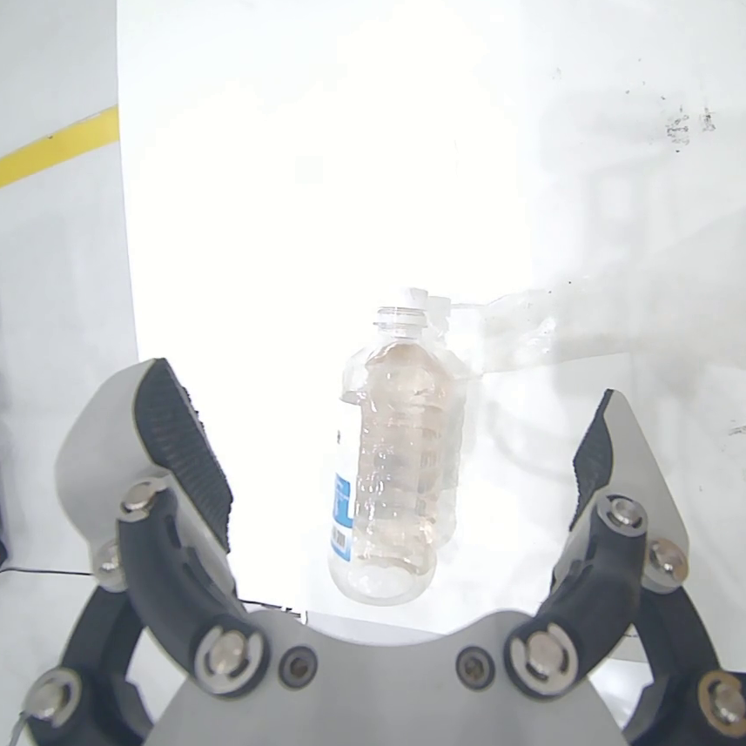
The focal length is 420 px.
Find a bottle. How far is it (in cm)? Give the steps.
Location: (439, 307)
Opposite edges: (445, 298), (454, 533)
Size in the image = √((454 − 445)² + (533 − 298)²) = 235 px
True size ≈ 15.4 cm
Distance from the camera = focal length × true size / size in the image = 420 × 15.4 / 235 = 27.5 cm
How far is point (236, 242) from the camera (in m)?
0.31
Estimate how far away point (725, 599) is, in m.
0.23
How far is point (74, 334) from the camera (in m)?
1.24
